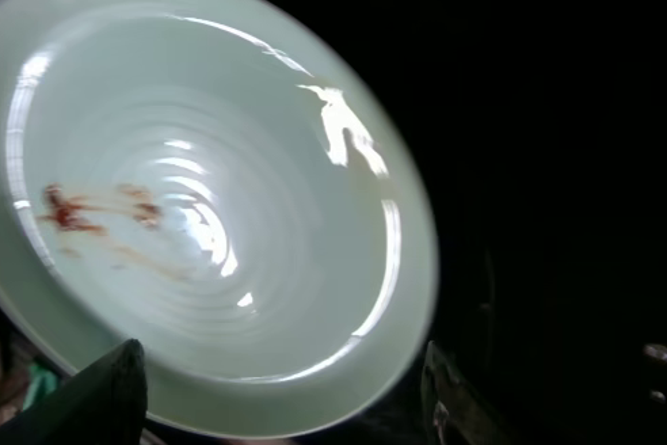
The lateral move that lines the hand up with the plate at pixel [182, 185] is 3.7 cm to the left.
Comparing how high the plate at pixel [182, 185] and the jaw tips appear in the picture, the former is higher.
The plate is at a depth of 16.8 cm.
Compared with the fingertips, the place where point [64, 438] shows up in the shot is lower.
